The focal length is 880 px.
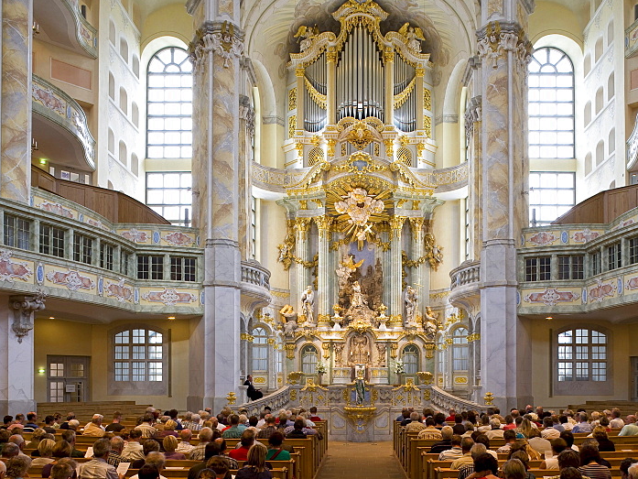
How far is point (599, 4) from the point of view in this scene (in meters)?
37.5

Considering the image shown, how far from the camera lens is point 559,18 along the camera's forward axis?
1582 inches

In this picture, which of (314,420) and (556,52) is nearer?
(314,420)

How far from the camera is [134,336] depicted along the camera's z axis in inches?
1267

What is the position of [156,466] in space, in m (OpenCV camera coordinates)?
(-1.62, 2.28, 8.90)

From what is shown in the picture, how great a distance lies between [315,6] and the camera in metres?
45.3

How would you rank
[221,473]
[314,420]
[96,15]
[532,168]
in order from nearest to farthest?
[221,473]
[314,420]
[96,15]
[532,168]

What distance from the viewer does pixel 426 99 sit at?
4609 centimetres

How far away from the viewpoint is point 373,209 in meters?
44.8

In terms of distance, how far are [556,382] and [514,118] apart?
30.8 feet

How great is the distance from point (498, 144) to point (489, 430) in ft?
52.1

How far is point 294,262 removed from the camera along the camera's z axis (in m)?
45.7

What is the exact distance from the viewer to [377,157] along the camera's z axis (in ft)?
145

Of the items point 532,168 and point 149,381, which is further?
point 532,168

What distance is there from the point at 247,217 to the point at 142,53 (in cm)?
945

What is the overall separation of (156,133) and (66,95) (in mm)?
14782

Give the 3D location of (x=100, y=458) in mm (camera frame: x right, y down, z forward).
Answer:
(-2631, 2635, 10709)

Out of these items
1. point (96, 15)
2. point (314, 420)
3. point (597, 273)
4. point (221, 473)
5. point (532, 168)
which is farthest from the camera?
point (532, 168)

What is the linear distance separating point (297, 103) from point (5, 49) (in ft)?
79.2

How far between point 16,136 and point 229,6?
1124 cm

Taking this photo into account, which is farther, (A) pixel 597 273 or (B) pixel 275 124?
(B) pixel 275 124

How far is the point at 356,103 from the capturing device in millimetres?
45308

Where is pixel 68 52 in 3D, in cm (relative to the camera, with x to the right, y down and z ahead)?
(-944, -704, 3350)
